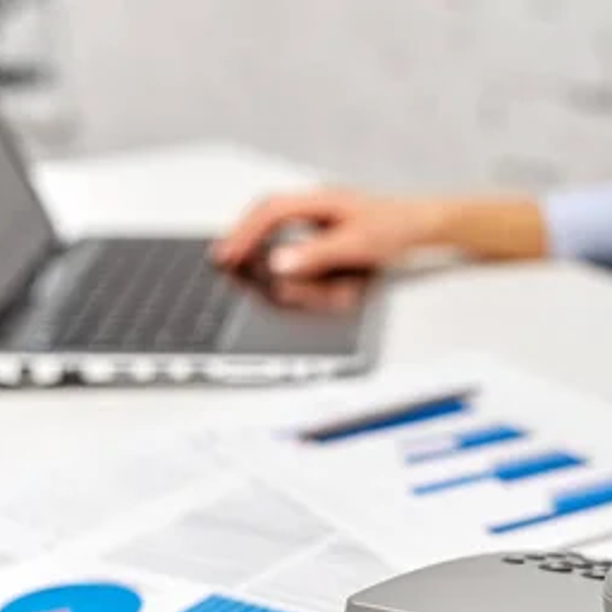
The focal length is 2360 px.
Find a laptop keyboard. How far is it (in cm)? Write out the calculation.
Position in the image: (147, 300)
Endpoints: (58, 314), (233, 285)
Size in pixels = √((233 − 58)² + (314 − 285)²) = 177 px
Actual size ≈ 10.9 cm
Distance from the camera = focal length × actual size ÷ size in pixels = 2360 × 10.9 ÷ 177 = 145.3 cm
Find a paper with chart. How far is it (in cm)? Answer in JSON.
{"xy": [476, 462], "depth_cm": 121.8}
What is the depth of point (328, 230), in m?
1.590
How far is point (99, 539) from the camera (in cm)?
112.6
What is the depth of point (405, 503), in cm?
116.8
